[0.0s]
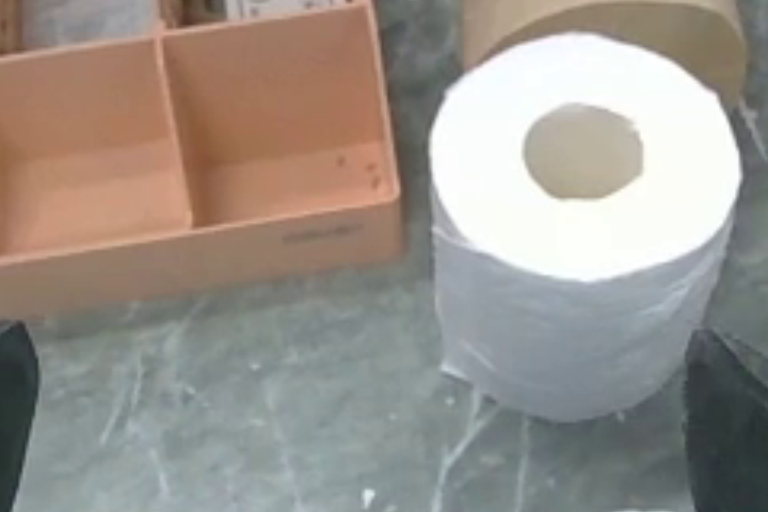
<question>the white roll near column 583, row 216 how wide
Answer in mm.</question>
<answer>Maybe 98 mm.</answer>
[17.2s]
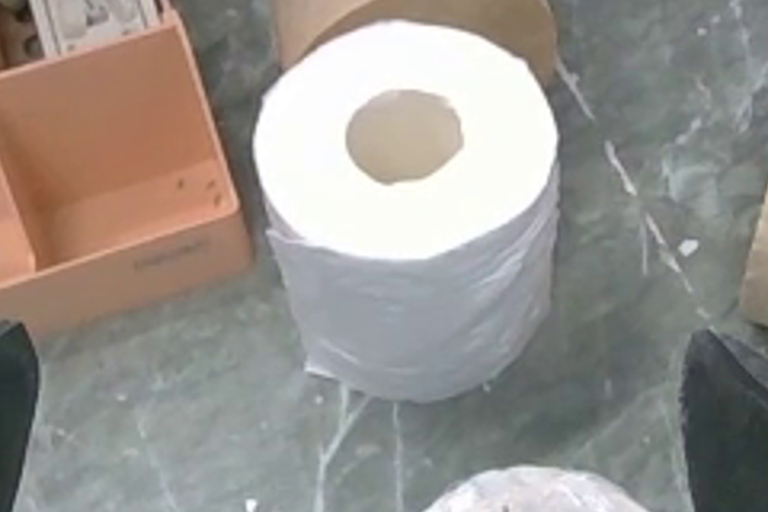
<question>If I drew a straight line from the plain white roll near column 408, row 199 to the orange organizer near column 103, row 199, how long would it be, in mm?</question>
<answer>Looks like 185 mm.</answer>
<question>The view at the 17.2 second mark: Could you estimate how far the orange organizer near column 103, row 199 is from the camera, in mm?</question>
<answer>Roughly 548 mm from the viewpoint.</answer>
